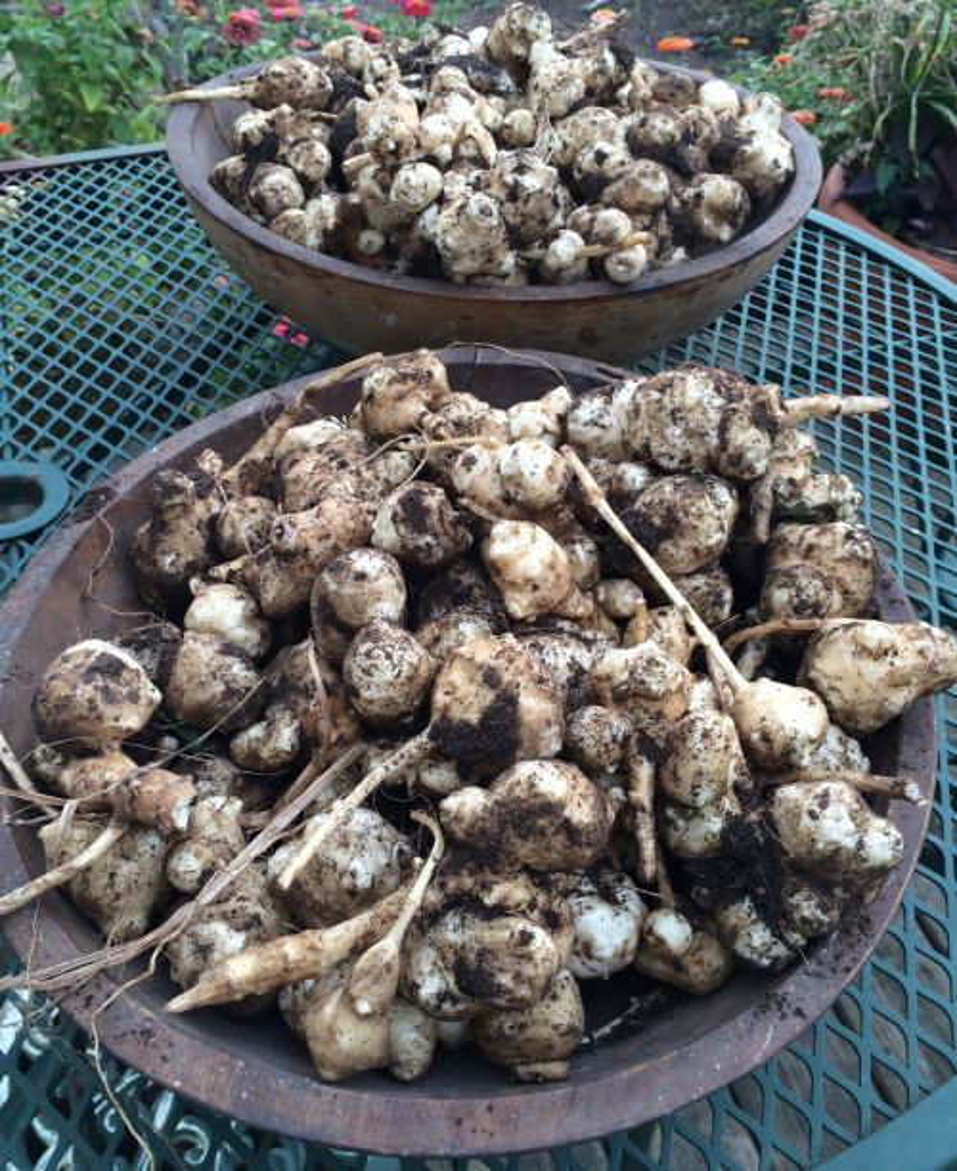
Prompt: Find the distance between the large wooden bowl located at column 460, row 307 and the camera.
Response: 0.897 meters

